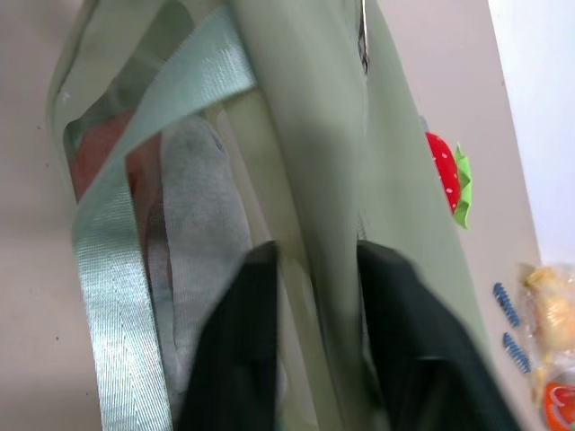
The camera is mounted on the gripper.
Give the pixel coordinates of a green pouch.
(305, 134)
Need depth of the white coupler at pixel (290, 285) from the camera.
I can't see the white coupler here.
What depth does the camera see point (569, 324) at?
18.1 inches.
